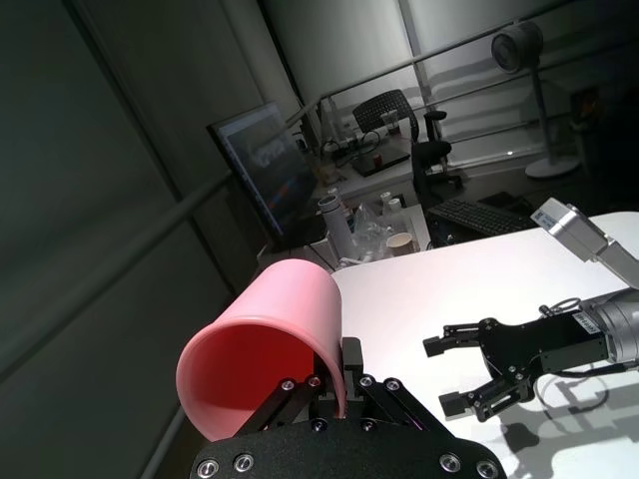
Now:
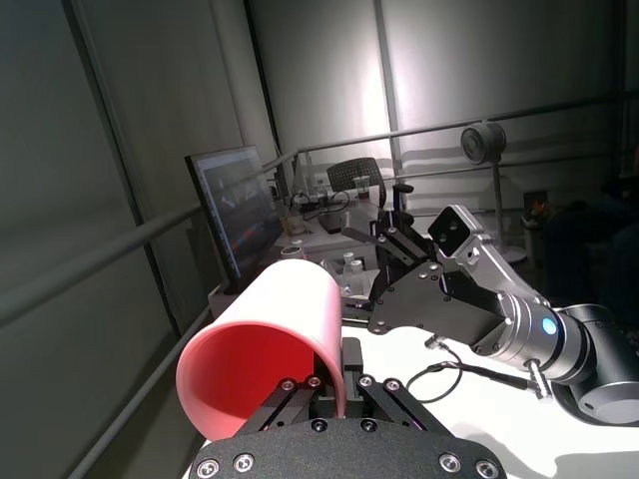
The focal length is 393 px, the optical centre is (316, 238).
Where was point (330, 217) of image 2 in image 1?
[363, 159]
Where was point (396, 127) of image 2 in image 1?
[419, 50]
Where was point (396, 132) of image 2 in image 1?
[420, 56]
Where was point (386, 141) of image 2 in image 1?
[410, 68]
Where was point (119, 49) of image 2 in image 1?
[123, 30]
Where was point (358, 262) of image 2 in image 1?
[397, 201]
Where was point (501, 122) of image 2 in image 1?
[536, 19]
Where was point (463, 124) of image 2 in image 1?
[493, 31]
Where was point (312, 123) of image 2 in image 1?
[329, 65]
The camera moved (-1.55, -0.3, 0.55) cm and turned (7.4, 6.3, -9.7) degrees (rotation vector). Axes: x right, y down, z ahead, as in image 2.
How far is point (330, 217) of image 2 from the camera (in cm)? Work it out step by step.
Same point in image 1: (363, 159)
Lens distortion: small
With the camera's turn undone = (363, 159) rotated by (-7.4, -6.3, 9.7) degrees = (327, 216)
Parallax in x = 327 - 330 = -3 px, too small to triangulate
Estimated depth ≈ 194.8 cm
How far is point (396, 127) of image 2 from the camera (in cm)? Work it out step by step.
Same point in image 1: (419, 50)
Lens distortion: small
With the camera's turn undone = (419, 50) rotated by (-7.4, -6.3, 9.7) degrees = (394, 127)
Parallax in x = 394 - 396 = -2 px, too small to triangulate
Estimated depth ≈ 315.1 cm
